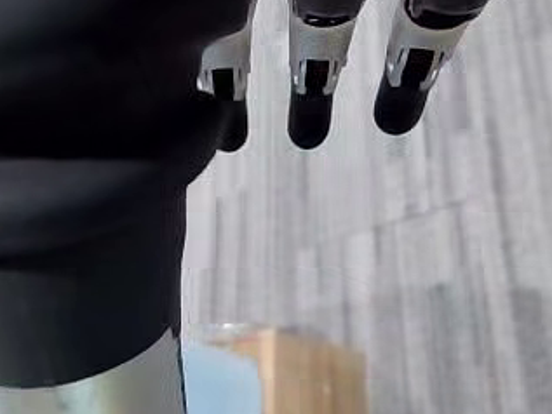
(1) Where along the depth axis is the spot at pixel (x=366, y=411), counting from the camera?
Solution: roughly 712 mm
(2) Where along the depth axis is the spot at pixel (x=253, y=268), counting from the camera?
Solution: roughly 936 mm
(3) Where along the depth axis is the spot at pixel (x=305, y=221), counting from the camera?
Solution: roughly 886 mm
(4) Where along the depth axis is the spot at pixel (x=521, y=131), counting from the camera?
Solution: roughly 696 mm
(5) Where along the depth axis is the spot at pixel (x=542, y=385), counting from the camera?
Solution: roughly 587 mm
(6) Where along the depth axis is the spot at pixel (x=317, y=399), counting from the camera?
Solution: roughly 651 mm
